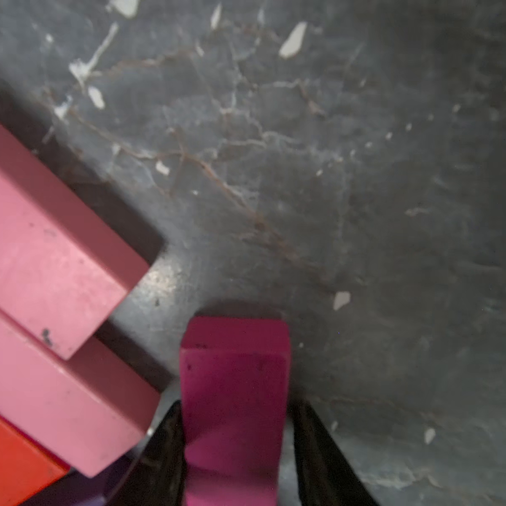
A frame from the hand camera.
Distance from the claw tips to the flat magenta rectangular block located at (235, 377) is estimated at 3 centimetres.
